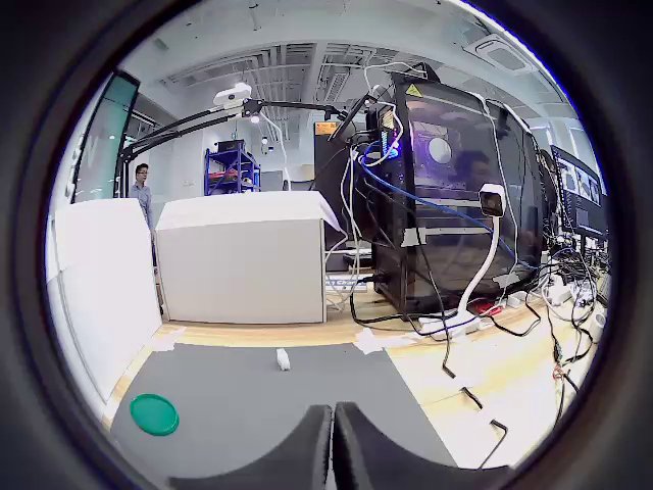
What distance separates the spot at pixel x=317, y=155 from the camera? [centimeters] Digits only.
70.0
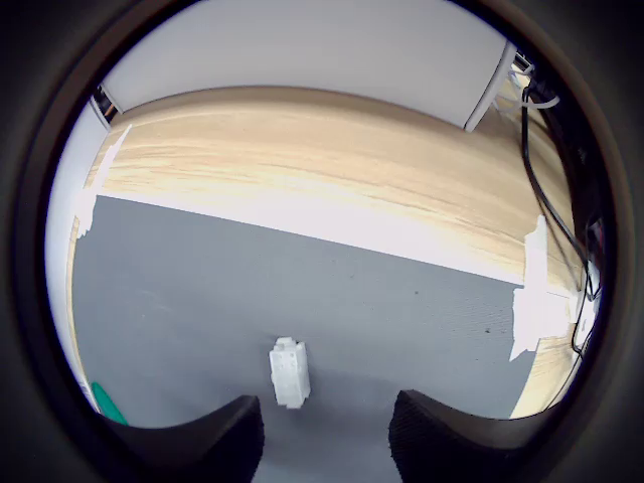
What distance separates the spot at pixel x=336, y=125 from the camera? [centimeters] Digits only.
14.8
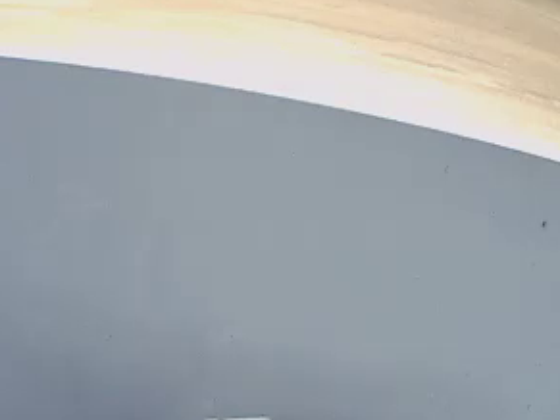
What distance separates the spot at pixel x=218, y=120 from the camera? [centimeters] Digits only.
19.9
